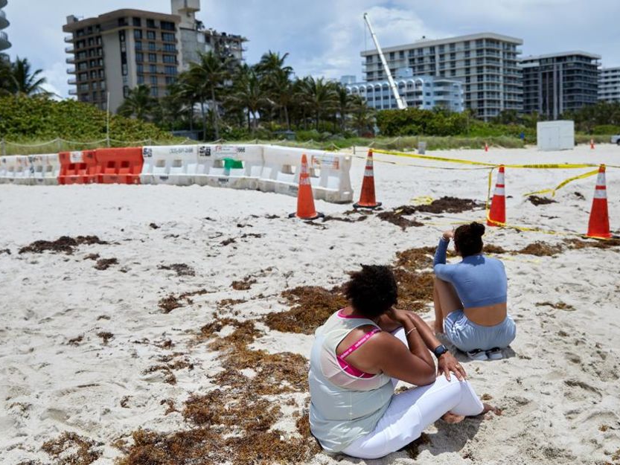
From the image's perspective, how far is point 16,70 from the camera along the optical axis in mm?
68893

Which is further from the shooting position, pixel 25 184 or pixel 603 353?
pixel 25 184

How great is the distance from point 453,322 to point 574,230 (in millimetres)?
6151

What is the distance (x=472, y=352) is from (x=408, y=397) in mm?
1404

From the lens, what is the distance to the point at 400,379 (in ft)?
11.5

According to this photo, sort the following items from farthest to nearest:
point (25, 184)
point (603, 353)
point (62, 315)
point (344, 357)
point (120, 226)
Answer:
point (25, 184)
point (120, 226)
point (62, 315)
point (603, 353)
point (344, 357)

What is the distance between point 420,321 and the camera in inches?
152

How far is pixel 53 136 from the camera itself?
38.7 m

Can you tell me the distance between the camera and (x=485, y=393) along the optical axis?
13.8 ft

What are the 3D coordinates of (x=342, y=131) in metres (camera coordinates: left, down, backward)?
(-4.00, -12.30, -77.90)

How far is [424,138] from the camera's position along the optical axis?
48810mm

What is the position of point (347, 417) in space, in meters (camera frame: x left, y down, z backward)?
(-0.21, 1.01, -3.51)

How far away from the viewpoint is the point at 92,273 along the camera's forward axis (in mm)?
7406

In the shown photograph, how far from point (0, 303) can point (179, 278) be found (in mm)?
1770

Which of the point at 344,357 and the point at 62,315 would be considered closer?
the point at 344,357

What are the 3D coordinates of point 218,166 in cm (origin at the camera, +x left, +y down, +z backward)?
(214, -155, -1522)

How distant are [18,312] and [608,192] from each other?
1285 cm

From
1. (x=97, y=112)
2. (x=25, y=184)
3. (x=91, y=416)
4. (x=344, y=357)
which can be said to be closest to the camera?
(x=344, y=357)

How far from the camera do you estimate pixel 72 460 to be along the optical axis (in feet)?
11.8

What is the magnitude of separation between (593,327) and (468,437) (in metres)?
2.23

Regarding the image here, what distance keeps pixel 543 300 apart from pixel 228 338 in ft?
9.92

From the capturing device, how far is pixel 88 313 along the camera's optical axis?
607cm
